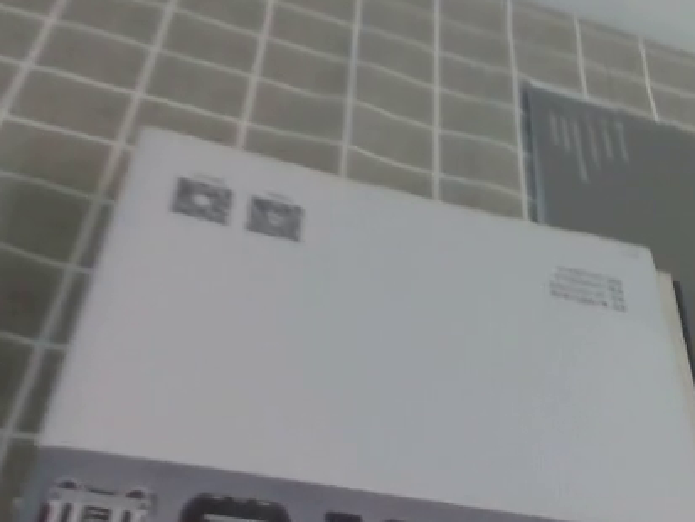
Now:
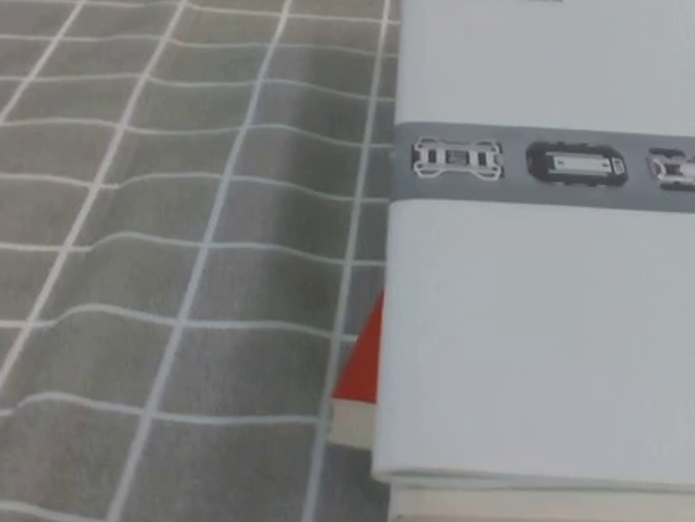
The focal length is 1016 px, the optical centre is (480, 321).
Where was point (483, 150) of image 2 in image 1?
[131, 508]
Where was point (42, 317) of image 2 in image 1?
out of view
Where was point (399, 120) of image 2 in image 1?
[46, 437]
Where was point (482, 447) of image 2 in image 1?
out of view
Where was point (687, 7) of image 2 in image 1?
[427, 272]
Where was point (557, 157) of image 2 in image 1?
out of view
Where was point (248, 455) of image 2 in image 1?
out of view
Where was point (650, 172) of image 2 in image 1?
out of view
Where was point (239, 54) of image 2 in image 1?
out of view
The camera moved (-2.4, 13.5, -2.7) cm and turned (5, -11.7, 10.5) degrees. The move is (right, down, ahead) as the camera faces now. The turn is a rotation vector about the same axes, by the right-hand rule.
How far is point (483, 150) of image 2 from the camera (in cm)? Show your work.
Match in image 1: (131, 508)
Lens distortion: small
Without the rotation = (131, 508) rotated by (-5, 11.7, -10.5) degrees = (391, 632)
Parallax in y = 632 - 150 = 482 px
Pixels from centre = 632 - 321 = 311 px
Depth = (focal length * move down - pixels from centre * move ahead) / parallax = (1016 * 13.5 - 311 * (-2.7)) / 482 = (13716 - (-839.7)) / 482 = 14555.7 / 482 = 30.2 cm
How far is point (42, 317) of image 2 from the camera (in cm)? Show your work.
Match in image 1: out of view, so can't triangulate
Estimated depth: about 32.6 cm
